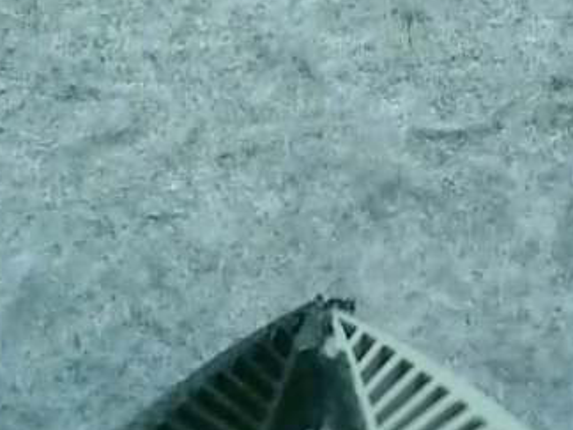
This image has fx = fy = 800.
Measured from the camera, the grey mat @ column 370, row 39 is 0.206 metres away.
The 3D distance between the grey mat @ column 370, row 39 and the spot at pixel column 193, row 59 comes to 0.046 metres.
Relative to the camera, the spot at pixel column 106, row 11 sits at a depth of 0.214 metres.
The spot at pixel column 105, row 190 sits 0.193 metres from the camera.
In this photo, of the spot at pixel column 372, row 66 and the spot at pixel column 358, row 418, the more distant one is the spot at pixel column 372, row 66.
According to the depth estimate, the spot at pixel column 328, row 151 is 0.193 metres from the camera.
